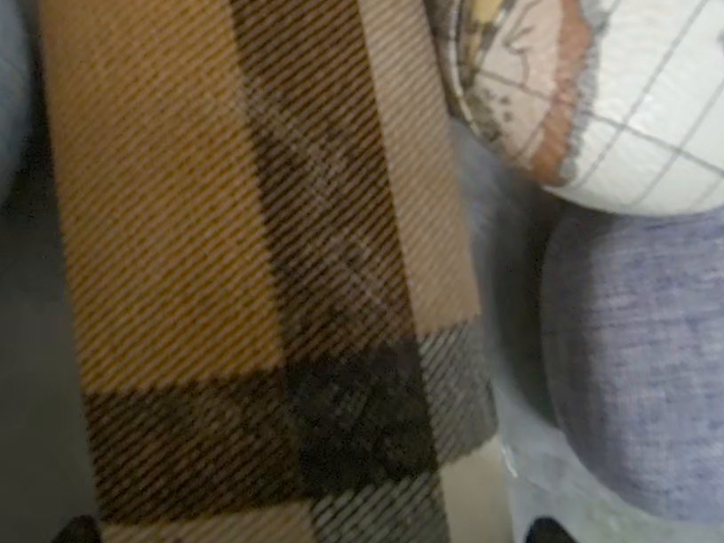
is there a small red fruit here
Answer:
no
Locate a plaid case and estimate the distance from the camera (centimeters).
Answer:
(253, 169), 7.4 cm
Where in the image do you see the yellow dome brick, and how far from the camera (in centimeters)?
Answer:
not in frame
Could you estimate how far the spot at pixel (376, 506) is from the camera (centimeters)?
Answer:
7.9 cm
